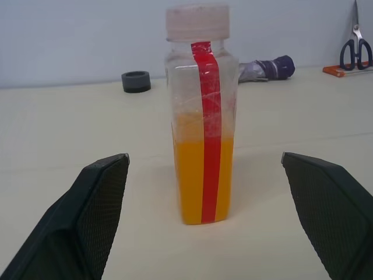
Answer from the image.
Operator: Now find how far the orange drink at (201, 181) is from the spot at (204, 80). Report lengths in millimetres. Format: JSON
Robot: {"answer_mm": 74}
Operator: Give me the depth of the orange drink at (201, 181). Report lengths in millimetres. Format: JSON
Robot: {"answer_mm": 170}
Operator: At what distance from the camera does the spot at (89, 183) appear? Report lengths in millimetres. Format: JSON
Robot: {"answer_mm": 70}
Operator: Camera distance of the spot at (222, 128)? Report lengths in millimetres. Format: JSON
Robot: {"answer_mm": 151}
